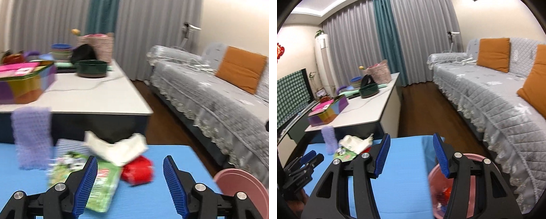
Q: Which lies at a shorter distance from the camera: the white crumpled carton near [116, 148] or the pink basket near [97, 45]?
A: white crumpled carton
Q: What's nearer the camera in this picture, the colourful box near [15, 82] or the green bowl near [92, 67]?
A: colourful box
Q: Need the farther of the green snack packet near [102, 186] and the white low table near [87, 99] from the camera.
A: white low table
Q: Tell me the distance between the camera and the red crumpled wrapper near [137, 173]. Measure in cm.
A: 26.9
